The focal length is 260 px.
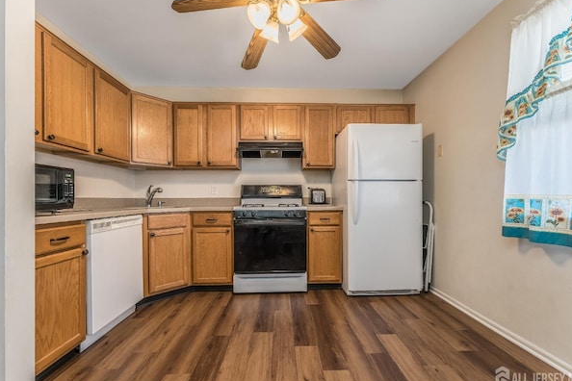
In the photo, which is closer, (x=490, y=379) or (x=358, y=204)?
(x=490, y=379)

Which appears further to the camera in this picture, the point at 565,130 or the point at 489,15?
the point at 489,15

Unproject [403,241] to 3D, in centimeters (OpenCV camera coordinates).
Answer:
(117, 52, 257)

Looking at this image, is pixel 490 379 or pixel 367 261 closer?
pixel 490 379

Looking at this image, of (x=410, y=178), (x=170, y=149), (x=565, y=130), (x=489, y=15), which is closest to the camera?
(x=565, y=130)

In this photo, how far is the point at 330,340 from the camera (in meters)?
1.78

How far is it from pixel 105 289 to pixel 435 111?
3327 mm

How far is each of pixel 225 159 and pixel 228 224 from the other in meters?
0.81

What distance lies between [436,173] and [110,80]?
3261mm

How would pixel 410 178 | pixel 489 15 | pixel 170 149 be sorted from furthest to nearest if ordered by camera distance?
pixel 170 149
pixel 410 178
pixel 489 15

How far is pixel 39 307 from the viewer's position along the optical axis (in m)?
1.39

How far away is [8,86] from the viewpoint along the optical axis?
0.76m

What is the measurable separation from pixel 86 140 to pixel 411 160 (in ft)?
9.54

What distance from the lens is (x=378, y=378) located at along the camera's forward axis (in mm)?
1392

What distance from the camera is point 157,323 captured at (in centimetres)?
208

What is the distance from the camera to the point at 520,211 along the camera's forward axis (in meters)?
1.61

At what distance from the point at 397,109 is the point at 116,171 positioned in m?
3.41

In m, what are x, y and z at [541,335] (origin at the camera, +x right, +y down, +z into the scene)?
(1.54, 0.87, 1.53)

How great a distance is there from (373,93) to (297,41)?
1.52m

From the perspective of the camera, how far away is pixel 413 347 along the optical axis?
167 centimetres

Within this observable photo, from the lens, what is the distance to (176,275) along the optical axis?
2.65 meters

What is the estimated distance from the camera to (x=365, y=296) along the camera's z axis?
2.57 meters

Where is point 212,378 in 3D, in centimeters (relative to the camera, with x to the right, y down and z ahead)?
(-40, 103, 142)
